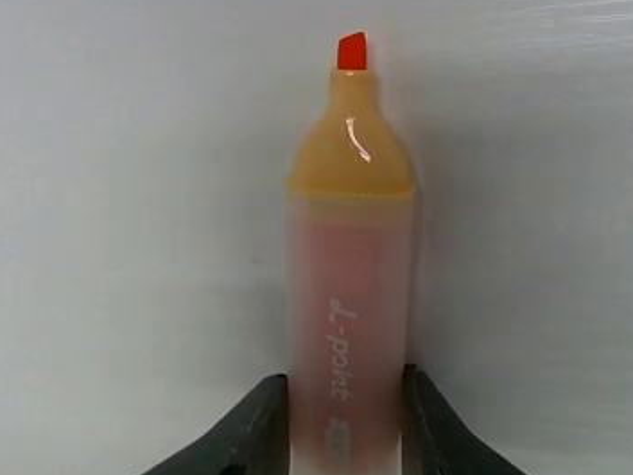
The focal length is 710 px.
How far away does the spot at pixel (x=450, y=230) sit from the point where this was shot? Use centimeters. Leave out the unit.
13.1
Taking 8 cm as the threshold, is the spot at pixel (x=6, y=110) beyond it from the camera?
Yes
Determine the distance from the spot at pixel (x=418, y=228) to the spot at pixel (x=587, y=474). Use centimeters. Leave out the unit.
6.3
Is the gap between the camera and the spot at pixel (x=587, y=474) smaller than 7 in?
Yes
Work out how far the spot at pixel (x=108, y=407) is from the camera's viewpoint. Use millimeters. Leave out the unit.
174
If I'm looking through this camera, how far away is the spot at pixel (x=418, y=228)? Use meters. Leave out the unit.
0.133
